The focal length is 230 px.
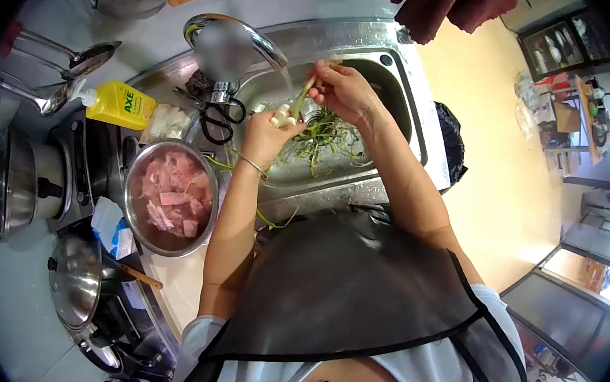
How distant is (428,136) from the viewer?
0.53m

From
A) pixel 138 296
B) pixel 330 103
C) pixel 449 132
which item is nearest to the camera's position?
pixel 330 103

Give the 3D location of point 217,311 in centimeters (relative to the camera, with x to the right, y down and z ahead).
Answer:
(-10.8, 14.7, 23.4)

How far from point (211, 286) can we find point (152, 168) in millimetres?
318

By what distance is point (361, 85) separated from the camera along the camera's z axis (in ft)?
0.89

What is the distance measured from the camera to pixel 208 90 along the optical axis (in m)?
0.47

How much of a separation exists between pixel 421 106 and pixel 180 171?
24.48 inches

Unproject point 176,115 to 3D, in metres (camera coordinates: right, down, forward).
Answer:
(-0.315, -0.189, 0.468)

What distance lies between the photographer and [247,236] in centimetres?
31.3

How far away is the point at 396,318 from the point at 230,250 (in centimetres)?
23.3

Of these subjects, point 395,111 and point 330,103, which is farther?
point 395,111

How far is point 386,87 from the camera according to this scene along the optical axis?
1.933ft

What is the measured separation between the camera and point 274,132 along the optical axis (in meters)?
0.32

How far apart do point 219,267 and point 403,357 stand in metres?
0.26

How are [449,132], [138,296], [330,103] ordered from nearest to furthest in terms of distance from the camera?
[330,103] → [138,296] → [449,132]

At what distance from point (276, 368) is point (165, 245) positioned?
1.440ft

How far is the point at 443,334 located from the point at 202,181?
1.574 feet

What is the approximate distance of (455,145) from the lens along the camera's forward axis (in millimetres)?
889

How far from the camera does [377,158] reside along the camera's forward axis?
0.995 ft

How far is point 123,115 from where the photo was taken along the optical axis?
1.142ft

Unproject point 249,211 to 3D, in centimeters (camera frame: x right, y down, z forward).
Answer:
(-7.9, 2.8, 31.0)
